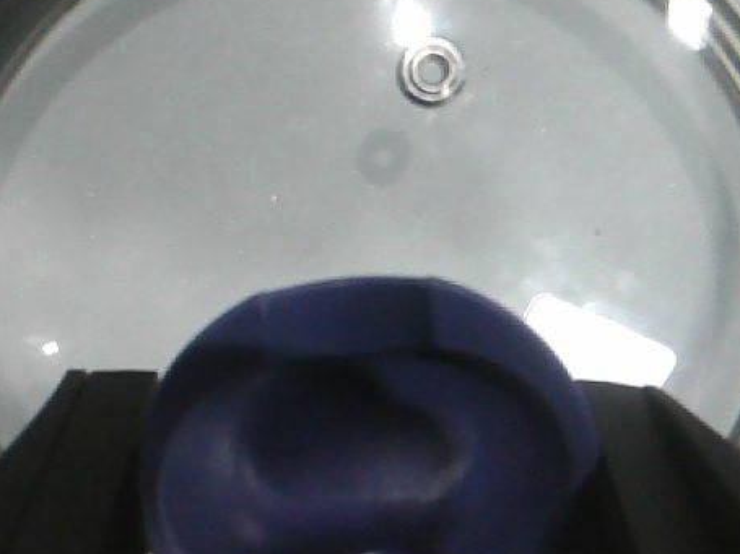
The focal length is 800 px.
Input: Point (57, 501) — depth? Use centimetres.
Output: 8.2 cm
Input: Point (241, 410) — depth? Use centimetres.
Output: 9.3 cm
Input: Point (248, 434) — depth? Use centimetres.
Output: 9.4 cm
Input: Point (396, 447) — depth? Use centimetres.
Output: 9.5 cm
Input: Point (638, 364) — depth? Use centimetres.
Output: 16.8 cm
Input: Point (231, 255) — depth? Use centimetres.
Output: 16.0 cm
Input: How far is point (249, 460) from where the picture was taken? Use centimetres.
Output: 9.5 cm
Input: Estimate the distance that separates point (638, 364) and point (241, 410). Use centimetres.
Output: 10.3 cm
